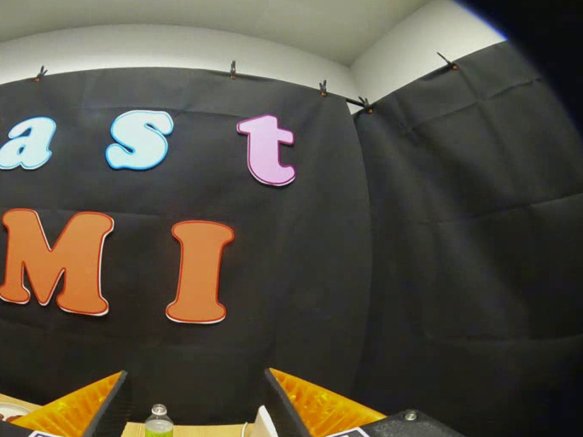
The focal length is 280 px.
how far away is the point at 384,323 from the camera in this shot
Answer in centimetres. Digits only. 75
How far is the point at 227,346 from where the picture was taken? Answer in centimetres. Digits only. 62
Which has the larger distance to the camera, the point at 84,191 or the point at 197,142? point at 197,142
